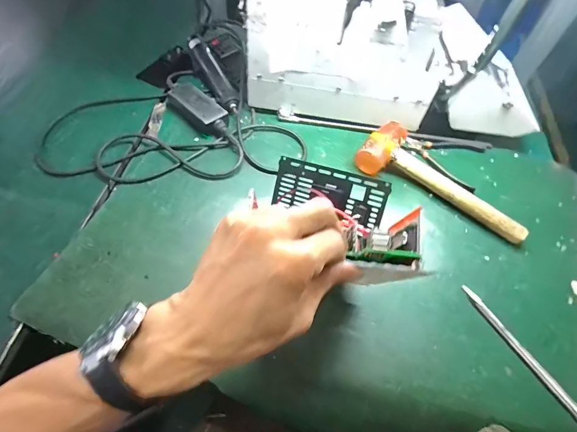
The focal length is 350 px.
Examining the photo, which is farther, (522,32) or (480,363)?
(522,32)

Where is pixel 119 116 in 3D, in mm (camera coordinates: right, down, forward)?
(-298, -176, 611)

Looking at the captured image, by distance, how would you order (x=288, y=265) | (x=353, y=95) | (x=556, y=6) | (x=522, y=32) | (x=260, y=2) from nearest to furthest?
1. (x=288, y=265)
2. (x=260, y=2)
3. (x=353, y=95)
4. (x=556, y=6)
5. (x=522, y=32)

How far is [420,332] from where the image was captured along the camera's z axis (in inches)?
17.72

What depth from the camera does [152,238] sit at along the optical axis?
49.6 cm

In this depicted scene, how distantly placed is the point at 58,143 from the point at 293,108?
403 millimetres

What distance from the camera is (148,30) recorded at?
0.890 metres

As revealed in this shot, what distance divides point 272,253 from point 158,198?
0.393 meters

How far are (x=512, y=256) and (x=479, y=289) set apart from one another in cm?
9.0

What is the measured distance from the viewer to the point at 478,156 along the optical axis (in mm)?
639

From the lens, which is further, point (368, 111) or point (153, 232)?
point (368, 111)

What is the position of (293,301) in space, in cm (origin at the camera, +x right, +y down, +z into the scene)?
(0.3, 5.0, 20.1)

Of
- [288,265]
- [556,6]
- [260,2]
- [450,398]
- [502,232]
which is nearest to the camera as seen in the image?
[288,265]

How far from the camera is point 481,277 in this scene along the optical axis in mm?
506

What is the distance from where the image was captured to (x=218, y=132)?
59.8cm

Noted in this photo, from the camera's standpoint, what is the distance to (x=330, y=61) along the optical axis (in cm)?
54.9

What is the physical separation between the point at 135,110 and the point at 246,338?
0.569 m

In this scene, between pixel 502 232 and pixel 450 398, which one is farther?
pixel 502 232

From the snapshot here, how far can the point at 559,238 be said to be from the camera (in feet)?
1.800

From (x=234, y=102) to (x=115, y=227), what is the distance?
298 mm

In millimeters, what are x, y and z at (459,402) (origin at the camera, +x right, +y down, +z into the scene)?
(202, 221, 409)

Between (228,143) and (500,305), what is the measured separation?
486mm

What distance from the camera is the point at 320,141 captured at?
2.043ft
